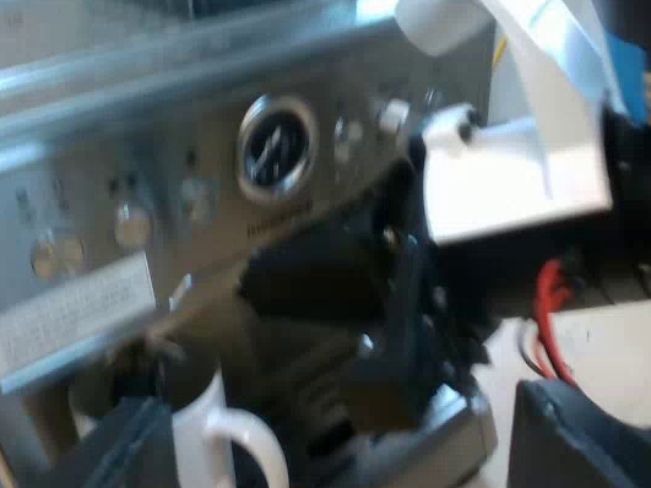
point (517,460) depth from viewpoint (centimeters) ... 11.6
Euclidean distance point (401,237) to point (508,236) (centimeters) ... 3.4
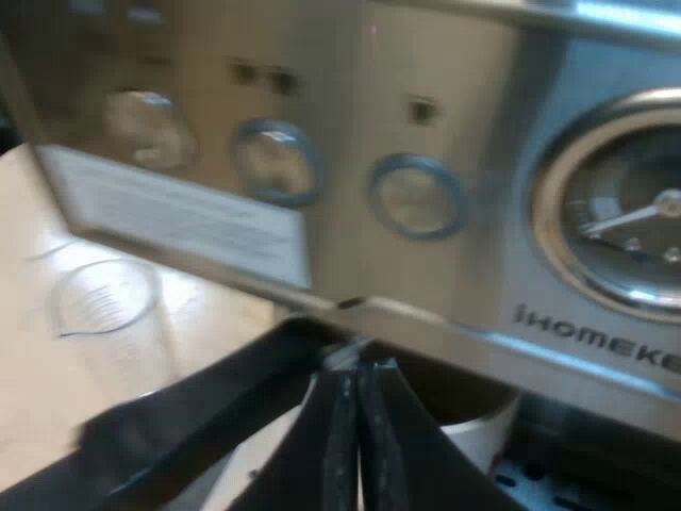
point (87,490) depth from viewpoint (centimeters) ... 17.2
Euclidean distance point (455,78) to point (59,84) (centimeters) ... 9.3
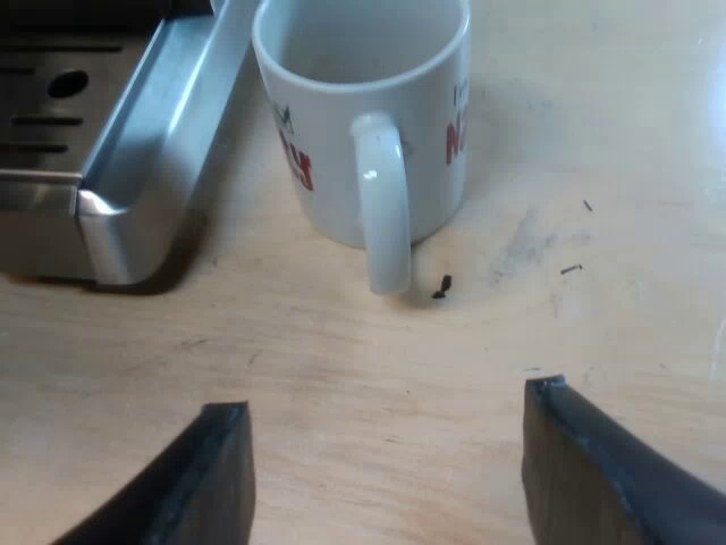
point (475,387) depth from viewpoint (centimeters) ... 27.5
Euclidean distance point (262,354) to point (475,387) (centimeters) ... 8.9
